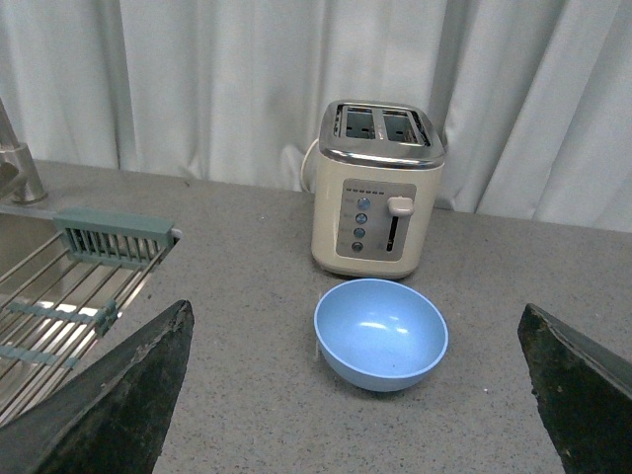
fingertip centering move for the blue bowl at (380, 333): Right by 6.6 cm, down by 25.3 cm
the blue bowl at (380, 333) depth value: 45.7 cm
